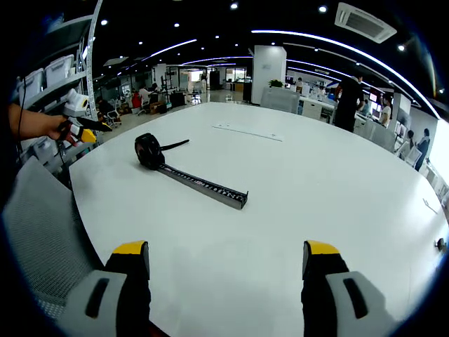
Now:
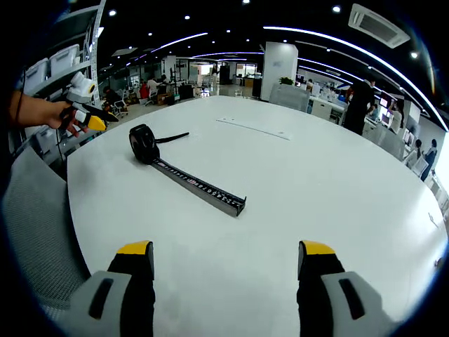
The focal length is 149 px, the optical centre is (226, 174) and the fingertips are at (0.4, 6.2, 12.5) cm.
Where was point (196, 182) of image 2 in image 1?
[203, 183]
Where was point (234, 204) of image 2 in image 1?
[238, 198]
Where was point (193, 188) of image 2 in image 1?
[200, 188]
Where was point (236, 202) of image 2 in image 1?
[240, 197]
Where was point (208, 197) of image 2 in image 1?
[214, 194]
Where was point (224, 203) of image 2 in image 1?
[229, 198]
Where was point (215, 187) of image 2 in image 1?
[220, 185]
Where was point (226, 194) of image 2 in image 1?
[231, 190]
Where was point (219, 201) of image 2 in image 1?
[224, 197]
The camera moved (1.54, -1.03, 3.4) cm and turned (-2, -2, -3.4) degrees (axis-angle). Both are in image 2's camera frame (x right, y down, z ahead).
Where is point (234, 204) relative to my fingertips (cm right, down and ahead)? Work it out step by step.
In image 1: (238, 198)
Lens distortion: small
With the camera's turn undone = (238, 198) rotated by (2, 2, 3.4) degrees = (242, 194)
Disparity in y = 194 - 204 = -10 px
Pixels from centre = 194 - 174 = 20 px
Depth = (focal length * move down - pixels from centre * move ahead) / disparity = (149 * (-1.03) - 20 * 3.4) / (-10) = (-153.47 - 68) / (-10) = -221.47 / (-10) = 22.1 cm
Right of the camera = (x - centre x) * depth / focal length = (234 - 226) * 22.1 / 149 = 1.2 cm
Down from the camera = (y - centre y) * depth / focal length = (204 - 174) * 22.1 / 149 = 4.4 cm
Offset = (right, down, depth) - fingertips = (1.2, 4.4, 22.1) - (0.4, 6.2, 12.5) = (0.8, -1.8, 9.6) cm
Is that point where the fingertips would close? no
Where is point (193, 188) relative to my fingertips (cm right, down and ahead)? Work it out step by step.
In image 1: (200, 188)
Lens distortion: small
With the camera's turn undone = (200, 188) rotated by (2, 2, 3.4) degrees = (205, 181)
Disparity in x = 205 - 193 = 12 px
Pixels from centre = 205 - 226 = -21 px
Depth = (focal length * move right - pixels from centre * move ahead) / disparity = (149 * 1.54 - (-21) * 3.4) / 12 = (229.46 - (-71.4)) / 12 = 300.86 / 12 = 25.1 cm
Right of the camera ~ -5.8 cm
Down from the camera ~ 2.4 cm
Offset = (right, down, depth) - fingertips = (-5.8, 2.4, 25.1) - (0.4, 6.2, 12.5) = (-6.2, -3.8, 12.6) cm
Is that point where the fingertips would close? no
